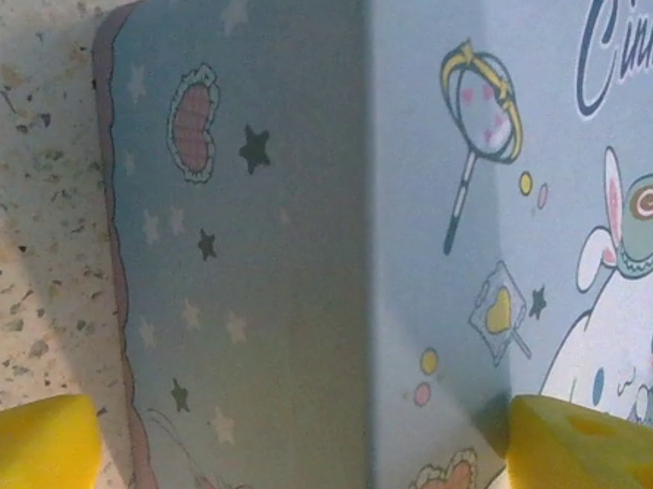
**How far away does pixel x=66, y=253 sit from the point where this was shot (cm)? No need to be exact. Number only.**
11

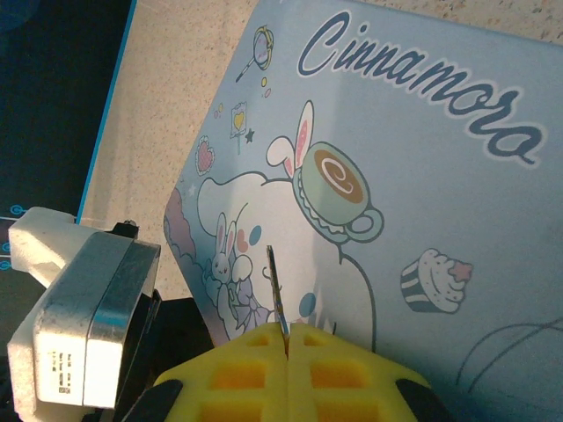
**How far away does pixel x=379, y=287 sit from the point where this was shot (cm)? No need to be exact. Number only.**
8

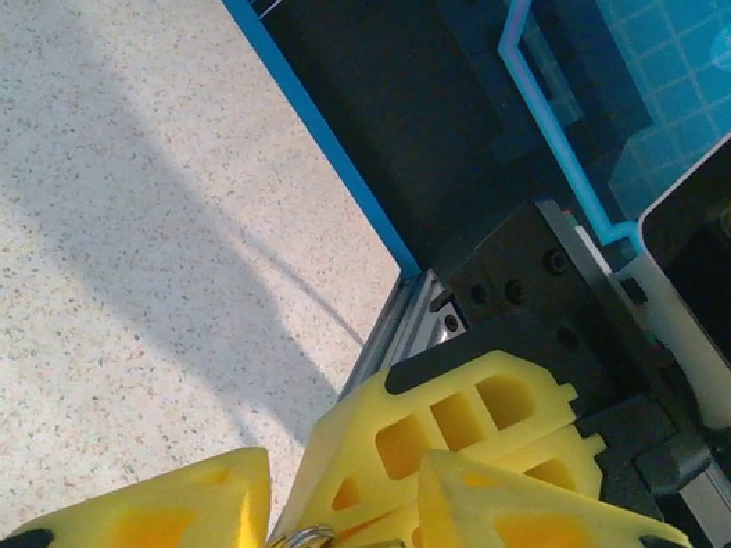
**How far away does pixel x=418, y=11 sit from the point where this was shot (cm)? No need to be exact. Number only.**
57

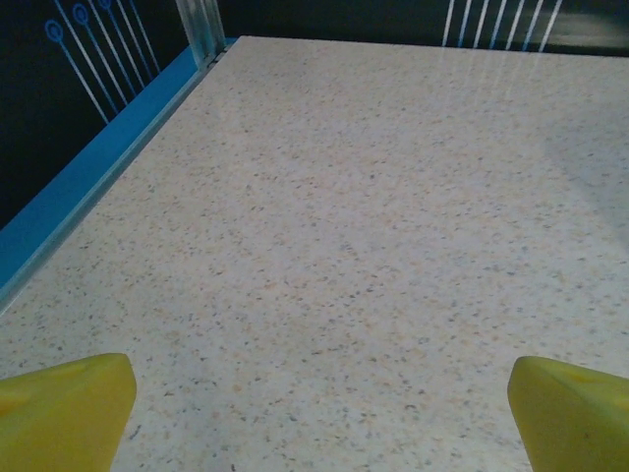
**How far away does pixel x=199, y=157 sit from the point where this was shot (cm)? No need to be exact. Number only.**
36

